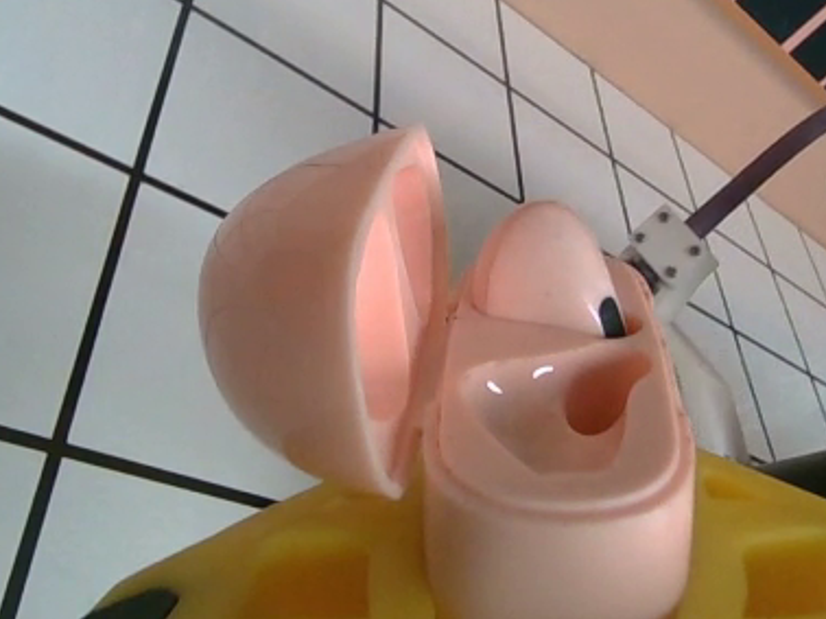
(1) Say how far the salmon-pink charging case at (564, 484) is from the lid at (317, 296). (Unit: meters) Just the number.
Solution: 0.022
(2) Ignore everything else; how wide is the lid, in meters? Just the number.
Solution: 0.023
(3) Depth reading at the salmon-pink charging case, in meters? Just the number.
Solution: 0.060
